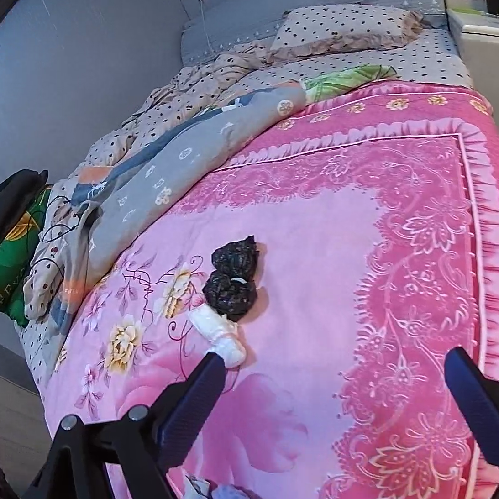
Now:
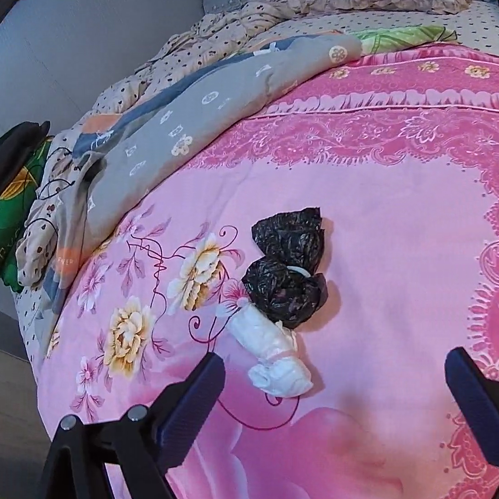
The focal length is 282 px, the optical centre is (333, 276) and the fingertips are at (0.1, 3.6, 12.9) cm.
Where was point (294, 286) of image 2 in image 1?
[233, 289]
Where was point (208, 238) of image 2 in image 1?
[182, 266]
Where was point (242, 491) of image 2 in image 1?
[199, 446]
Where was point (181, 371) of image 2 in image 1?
[163, 363]
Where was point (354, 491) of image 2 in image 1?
[274, 438]
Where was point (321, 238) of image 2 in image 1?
[253, 256]
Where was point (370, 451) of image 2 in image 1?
[285, 405]
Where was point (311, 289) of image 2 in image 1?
[243, 289]
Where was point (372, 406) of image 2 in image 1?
[287, 370]
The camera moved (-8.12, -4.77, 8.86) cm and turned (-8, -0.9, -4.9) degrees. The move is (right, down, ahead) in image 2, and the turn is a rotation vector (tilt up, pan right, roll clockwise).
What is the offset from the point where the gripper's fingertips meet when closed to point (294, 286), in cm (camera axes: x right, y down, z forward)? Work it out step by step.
Match in image 1: (233, 289)
Lens distortion: too large to triangulate
Estimated depth ≈ 23.4 cm
Right of the camera = (x − centre x) × depth ÷ focal length = (294 − 333) × 23.4 ÷ 282 = -3.2 cm
Down from the camera = (y − centre y) × depth ÷ focal length = (286 − 276) × 23.4 ÷ 282 = 0.8 cm
Offset = (right, down, depth) − fingertips = (-3.2, 0.8, 23.4) − (0.1, 3.6, 12.9) = (-3.3, -2.8, 10.5) cm
Between the fingers? no
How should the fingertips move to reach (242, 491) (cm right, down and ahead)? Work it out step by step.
Match in image 1: (199, 446)
Lens distortion: too large to triangulate
Estimated depth ≈ 18.2 cm
Right of the camera ≈ -8.0 cm
Down from the camera ≈ 18.8 cm
Offset = (right, down, depth) − fingertips = (-8.0, 18.8, 18.2) − (0.1, 3.6, 12.9) = (-8.1, 15.2, 5.3) cm
Between the fingers? no
